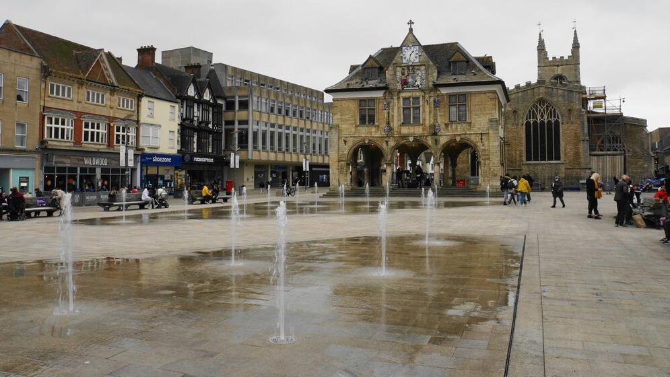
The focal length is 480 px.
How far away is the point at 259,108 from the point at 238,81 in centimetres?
557

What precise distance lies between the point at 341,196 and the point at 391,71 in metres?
12.8

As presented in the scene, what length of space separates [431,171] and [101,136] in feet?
146

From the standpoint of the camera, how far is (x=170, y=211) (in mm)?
25328

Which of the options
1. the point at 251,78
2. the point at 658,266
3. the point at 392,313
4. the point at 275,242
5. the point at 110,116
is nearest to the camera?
the point at 392,313

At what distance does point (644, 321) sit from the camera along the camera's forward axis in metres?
5.43

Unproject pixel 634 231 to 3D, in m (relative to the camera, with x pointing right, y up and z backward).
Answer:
(8.92, -1.29, -14.40)

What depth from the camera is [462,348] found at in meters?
4.59

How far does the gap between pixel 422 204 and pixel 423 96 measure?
17574mm

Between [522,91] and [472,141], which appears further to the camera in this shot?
[522,91]

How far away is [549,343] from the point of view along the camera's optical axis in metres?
4.70

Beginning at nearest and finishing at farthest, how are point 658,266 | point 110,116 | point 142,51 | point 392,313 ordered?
point 392,313 < point 658,266 < point 110,116 < point 142,51

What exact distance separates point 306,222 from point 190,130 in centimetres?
3832

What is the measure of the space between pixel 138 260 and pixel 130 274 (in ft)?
5.09

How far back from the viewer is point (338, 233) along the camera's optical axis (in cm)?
1434

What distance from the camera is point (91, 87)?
3822cm

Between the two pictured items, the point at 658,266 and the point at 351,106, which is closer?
the point at 658,266

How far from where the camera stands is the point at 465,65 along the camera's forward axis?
42.3 meters

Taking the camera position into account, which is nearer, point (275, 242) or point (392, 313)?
point (392, 313)

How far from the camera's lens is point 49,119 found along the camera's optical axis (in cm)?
3484

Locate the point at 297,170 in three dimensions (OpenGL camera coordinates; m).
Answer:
(-5.74, 2.71, -73.62)

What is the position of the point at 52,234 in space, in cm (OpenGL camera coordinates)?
(-857, -140, -1470)

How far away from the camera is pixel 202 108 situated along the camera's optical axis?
54.8 metres
